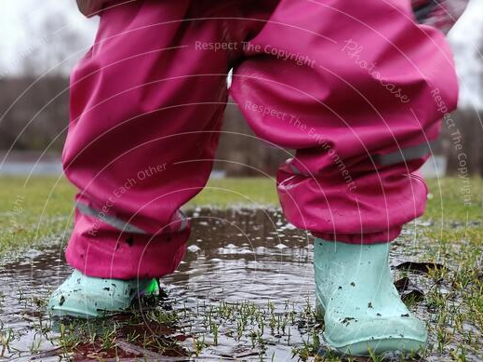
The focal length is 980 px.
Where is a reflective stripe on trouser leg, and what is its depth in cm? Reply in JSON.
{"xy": [125, 223], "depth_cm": 106.4}
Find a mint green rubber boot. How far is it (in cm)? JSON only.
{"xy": [363, 301], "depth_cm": 94.4}
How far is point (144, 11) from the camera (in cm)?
99.8
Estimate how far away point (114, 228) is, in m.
1.071
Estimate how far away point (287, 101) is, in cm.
93.0
